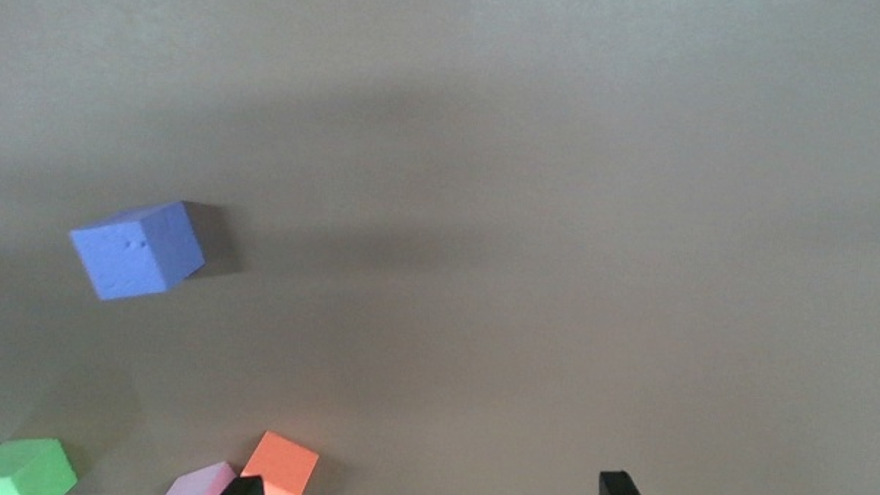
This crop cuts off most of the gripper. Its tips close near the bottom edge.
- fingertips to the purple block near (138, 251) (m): 0.381
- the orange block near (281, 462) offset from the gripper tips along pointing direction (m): 0.378
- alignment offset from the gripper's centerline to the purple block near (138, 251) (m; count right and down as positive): -0.248, -0.046
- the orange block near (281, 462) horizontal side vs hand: left
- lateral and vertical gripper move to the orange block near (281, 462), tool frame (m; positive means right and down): -0.174, 0.170
